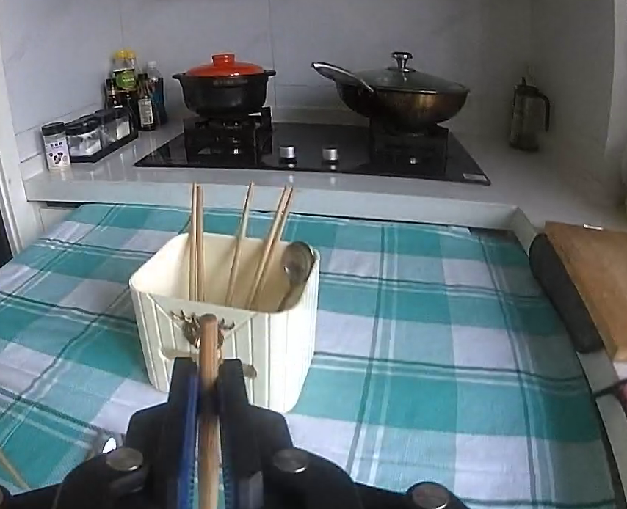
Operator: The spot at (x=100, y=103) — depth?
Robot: about 1161 mm
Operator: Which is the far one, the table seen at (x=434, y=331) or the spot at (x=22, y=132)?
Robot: the spot at (x=22, y=132)
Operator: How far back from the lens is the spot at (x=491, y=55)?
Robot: about 1172 mm
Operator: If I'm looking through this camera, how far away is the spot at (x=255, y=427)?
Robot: about 92 mm
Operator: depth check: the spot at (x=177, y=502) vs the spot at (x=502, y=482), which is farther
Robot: the spot at (x=502, y=482)
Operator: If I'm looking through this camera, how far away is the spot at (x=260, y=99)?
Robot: about 1053 mm
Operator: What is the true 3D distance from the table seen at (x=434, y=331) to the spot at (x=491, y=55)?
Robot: about 992 mm
